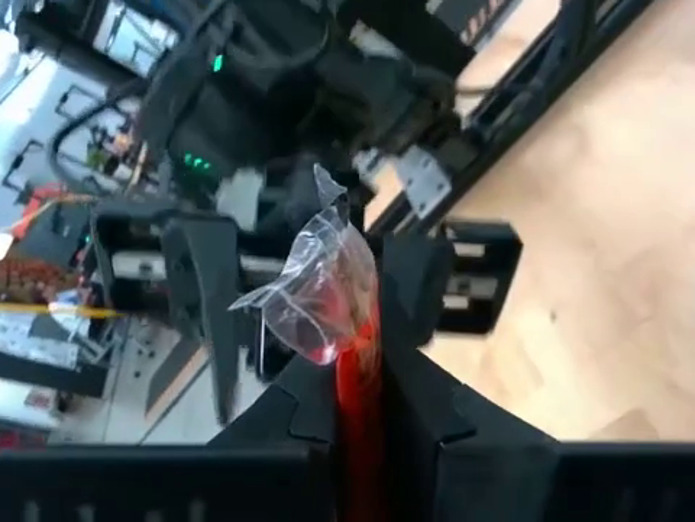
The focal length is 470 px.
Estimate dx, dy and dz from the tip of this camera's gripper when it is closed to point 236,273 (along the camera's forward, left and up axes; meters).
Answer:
(0.049, 0.041, 0.016)

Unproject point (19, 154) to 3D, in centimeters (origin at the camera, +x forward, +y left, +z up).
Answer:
(360.5, 265.6, 86.3)

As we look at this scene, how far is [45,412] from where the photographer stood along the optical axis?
357.1cm

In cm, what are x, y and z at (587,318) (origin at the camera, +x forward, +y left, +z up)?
(37.1, -18.3, -4.4)

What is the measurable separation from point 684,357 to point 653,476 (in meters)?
0.337

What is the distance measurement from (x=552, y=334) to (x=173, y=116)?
32.6 cm

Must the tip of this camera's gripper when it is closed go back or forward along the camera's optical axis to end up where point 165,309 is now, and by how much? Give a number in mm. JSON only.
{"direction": "forward", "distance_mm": 98}

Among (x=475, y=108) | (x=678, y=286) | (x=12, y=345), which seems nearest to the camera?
(x=678, y=286)

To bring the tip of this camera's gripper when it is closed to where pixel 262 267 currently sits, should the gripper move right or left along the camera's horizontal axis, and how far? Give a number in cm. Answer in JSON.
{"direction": "left", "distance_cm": 3.9}

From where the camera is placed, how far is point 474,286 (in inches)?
8.48

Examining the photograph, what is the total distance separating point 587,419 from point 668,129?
229 millimetres

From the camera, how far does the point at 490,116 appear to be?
1.723 feet

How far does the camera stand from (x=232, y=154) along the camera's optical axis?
0.246 metres

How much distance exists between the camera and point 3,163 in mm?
3553

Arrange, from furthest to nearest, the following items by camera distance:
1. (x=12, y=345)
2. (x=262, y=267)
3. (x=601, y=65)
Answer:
(x=12, y=345), (x=601, y=65), (x=262, y=267)

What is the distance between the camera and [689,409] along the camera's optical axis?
0.974 ft

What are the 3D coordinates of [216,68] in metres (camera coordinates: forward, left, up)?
(0.241, 0.069, 0.100)

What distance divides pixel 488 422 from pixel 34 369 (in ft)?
14.195

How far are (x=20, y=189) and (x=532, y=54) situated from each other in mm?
4231

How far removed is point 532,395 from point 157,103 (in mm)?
343

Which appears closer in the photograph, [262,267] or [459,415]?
[459,415]

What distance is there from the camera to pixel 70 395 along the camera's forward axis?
362.4 cm

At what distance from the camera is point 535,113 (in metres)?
0.485

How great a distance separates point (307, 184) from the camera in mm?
205

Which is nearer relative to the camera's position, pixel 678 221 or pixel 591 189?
pixel 678 221

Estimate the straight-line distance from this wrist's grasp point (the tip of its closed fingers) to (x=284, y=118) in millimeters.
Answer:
186
